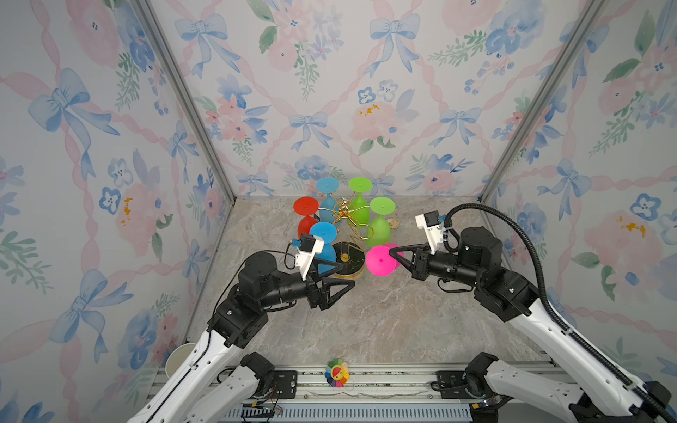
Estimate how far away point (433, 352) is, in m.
0.82
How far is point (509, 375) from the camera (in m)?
0.60
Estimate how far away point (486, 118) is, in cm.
97.2
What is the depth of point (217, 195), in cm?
116.1
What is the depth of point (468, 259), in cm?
50.2
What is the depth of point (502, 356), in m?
0.81
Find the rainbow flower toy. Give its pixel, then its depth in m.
(337, 373), 0.767 m
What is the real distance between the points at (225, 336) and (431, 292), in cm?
71.2
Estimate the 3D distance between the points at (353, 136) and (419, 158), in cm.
30.3
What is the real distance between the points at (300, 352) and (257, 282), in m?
0.46
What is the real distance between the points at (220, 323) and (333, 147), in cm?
79.3
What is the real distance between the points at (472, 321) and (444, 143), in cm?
67.3
